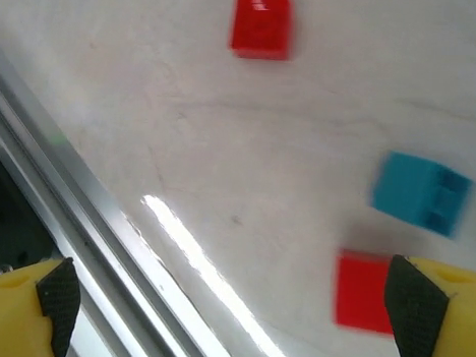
To bring the blue brick near [422, 192] to the middle of the view, should the viewport pan right or left?

right

Could a small rightward step, from the camera's view, help line the gripper up with the blue brick near [422, 192]?

yes

